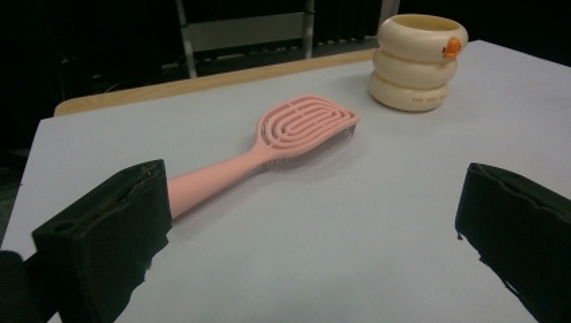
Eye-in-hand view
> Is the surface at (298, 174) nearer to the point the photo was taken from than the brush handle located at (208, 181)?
No
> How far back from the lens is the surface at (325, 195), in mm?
256mm
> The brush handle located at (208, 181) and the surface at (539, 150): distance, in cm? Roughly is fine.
35cm
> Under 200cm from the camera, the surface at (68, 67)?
Yes
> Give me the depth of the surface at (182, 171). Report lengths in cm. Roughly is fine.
28cm
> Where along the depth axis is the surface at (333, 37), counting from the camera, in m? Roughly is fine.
2.27m
